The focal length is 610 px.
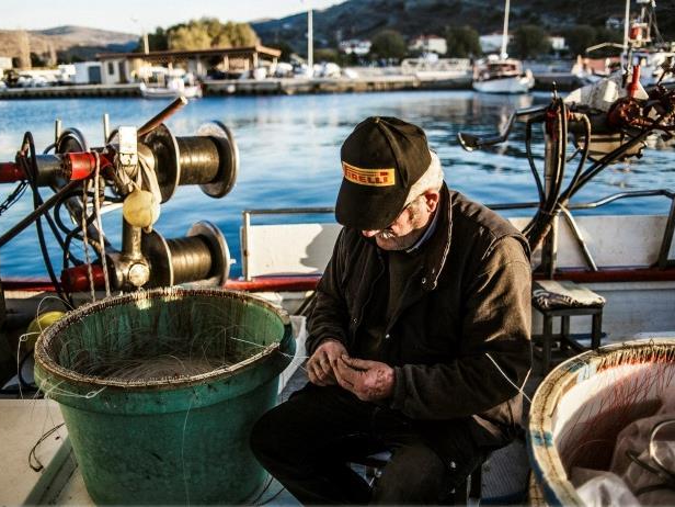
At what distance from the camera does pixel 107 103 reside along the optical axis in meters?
52.6

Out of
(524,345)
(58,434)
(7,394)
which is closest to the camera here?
(524,345)

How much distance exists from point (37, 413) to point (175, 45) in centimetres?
7851

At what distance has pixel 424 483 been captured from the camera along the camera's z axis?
1716 mm

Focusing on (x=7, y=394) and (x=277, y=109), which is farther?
(x=277, y=109)

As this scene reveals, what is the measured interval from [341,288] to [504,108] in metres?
38.4

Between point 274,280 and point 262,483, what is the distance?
1.88 m

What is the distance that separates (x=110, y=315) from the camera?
2.46 metres

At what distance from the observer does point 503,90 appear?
158ft

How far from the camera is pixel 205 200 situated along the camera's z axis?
1300 cm

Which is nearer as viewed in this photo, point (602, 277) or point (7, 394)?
point (7, 394)

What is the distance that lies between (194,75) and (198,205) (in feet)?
198

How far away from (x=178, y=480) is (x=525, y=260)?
4.34 ft

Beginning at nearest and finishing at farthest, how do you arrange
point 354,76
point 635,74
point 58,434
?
point 58,434 < point 635,74 < point 354,76

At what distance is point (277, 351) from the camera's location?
2.05m

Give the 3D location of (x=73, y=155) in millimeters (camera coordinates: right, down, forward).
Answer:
(-1322, -492, 3027)

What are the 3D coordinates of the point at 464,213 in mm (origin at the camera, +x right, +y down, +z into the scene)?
(383, -121, 1868)

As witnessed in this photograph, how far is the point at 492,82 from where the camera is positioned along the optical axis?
48584 mm

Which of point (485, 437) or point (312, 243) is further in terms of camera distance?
point (312, 243)

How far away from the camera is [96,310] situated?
7.90 ft

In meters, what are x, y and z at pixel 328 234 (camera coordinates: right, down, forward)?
(-0.07, -0.13, 4.23)

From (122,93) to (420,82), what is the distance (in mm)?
29597

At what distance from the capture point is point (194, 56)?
66.5 m
